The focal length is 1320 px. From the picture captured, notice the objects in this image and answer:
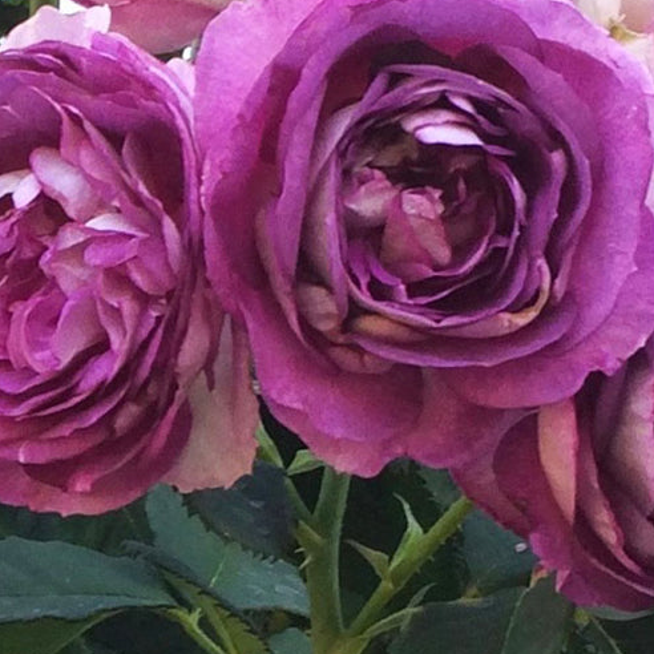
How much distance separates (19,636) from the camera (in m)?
0.47

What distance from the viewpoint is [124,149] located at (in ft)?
0.88

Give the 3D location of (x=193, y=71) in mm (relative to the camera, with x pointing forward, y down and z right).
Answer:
(285, -55, -29)

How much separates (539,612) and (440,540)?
4 cm

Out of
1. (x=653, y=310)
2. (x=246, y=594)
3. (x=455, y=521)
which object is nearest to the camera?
(x=653, y=310)

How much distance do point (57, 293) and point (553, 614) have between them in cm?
14

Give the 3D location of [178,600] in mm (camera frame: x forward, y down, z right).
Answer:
(526, 108, -58)

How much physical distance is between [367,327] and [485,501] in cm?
5

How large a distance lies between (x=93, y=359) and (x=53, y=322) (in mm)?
12

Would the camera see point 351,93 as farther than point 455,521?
No

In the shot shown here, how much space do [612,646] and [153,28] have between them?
0.19 metres

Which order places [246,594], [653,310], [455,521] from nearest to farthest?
[653,310] → [455,521] → [246,594]

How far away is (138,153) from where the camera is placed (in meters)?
0.27

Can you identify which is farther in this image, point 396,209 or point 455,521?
point 455,521

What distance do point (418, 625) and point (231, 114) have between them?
147mm

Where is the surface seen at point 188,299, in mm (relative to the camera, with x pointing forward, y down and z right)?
(267, -5, -28)

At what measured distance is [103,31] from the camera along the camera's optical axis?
0.95ft

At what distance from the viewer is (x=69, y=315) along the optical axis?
264 millimetres

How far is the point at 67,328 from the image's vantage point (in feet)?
0.87

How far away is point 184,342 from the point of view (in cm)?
27

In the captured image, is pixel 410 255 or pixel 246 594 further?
pixel 246 594

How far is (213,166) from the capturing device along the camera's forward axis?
0.25 metres

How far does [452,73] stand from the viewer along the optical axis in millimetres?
251
